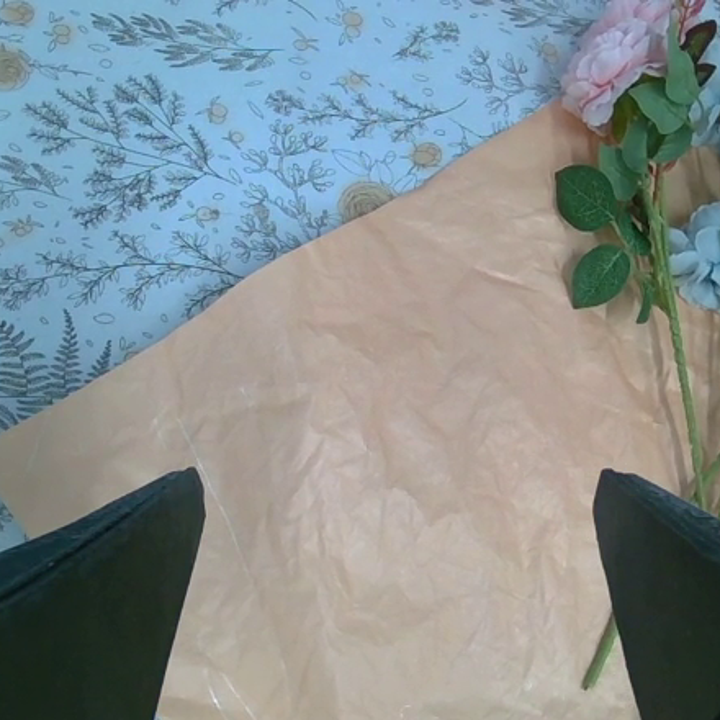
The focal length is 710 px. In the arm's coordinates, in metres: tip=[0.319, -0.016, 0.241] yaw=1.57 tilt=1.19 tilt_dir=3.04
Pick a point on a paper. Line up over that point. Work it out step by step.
Paper: pixel (396, 405)
Spot straight below the gripper: (301, 565)
Error right in the picture ~ 0.047 m
Error up in the picture ~ 0.086 m
Picture right, in the arm's axes = (cos(yaw), sin(yaw)) = (cos(1.57), sin(1.57)) = (0.001, 1.000)
Picture up, in the arm's axes = (-sin(yaw), cos(yaw)) = (-1.000, 0.001)
Move = error right * picture right + error up * picture up = 0.047 * (0.001, 1.000) + 0.086 * (-1.000, 0.001) = (-0.086, 0.047) m
Goal = tip + move = (0.319, -0.016) + (-0.086, 0.047) = (0.233, 0.031) m
Distance to move = sqrt((-0.086)**2 + 0.047**2) = 0.098 m
Already lined up (within 0.02 m)? 0.098 >= 0.02, so no
